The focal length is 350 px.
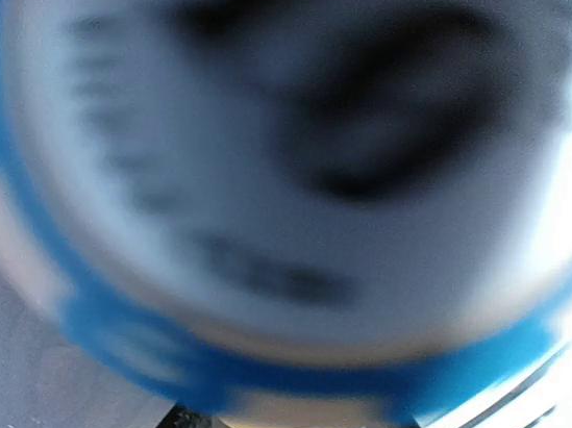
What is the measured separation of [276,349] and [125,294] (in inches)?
1.59

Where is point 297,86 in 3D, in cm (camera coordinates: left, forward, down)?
(-0.2, 6.4, -2.4)

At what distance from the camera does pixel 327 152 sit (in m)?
0.068

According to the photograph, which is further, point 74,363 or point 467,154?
point 74,363

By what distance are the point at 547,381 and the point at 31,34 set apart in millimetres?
177

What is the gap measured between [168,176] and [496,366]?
10.2 cm

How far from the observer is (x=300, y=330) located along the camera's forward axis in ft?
0.264

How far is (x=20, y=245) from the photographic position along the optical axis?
0.078 metres

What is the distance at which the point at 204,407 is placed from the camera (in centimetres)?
7.7

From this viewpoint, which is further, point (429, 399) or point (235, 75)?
point (429, 399)

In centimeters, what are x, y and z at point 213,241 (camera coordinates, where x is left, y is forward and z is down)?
(1.6, 7.6, 0.6)

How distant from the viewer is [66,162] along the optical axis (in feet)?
0.227

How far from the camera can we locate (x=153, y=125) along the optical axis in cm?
6.6

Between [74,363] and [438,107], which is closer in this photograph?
[438,107]

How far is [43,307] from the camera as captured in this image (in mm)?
86

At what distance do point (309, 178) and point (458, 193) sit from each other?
32 millimetres

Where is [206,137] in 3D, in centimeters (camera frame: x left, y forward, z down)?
(1.6, 6.7, -1.5)

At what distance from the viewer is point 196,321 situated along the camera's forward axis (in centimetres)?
8.1

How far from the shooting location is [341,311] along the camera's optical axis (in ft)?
0.258

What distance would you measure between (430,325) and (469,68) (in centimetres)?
5.9
